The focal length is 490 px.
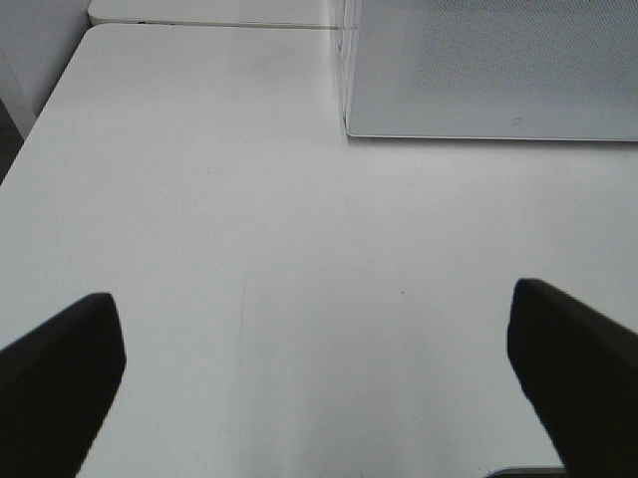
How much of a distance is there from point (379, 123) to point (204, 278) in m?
0.24

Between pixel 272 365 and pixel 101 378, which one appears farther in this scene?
pixel 272 365

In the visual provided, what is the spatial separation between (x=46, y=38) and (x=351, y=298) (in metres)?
0.49

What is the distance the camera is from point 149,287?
414 millimetres

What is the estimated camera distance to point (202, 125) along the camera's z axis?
21.81 inches

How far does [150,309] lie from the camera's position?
1.314ft

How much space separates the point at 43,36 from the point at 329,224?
42.4 centimetres

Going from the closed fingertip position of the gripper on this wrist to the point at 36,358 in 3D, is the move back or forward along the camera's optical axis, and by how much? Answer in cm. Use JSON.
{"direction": "back", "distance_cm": 3.3}

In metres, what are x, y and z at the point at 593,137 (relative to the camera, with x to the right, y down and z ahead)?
(0.298, -0.086, 0.535)

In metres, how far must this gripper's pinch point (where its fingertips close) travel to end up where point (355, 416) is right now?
0.25

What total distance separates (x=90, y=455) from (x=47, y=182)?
27.7 centimetres

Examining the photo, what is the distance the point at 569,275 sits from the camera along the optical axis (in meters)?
0.43

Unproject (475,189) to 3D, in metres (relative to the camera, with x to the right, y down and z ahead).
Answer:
(0.159, -0.028, 0.498)

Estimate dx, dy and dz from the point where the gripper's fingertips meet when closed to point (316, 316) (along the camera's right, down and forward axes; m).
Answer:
(0.000, 0.049, 0.279)

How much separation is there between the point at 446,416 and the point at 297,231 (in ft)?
0.65

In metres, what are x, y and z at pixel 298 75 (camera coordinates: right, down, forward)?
(-0.024, -0.180, 0.624)

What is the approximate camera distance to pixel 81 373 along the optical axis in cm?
10.2

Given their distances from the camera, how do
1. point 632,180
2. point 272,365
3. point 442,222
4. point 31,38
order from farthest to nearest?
point 31,38 → point 632,180 → point 442,222 → point 272,365

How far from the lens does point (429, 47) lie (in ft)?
1.47

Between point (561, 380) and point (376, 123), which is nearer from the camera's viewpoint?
point (561, 380)

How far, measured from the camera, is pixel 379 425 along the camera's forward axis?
1.131 feet

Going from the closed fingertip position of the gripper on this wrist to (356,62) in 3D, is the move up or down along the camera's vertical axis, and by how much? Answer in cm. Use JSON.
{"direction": "up", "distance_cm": 17.6}

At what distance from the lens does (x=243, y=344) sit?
1.255 feet

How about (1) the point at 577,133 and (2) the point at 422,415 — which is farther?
(1) the point at 577,133

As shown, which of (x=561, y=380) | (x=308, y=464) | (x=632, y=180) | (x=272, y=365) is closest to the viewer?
(x=561, y=380)

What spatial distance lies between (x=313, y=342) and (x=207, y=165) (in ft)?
0.74

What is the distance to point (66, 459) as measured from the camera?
0.10m
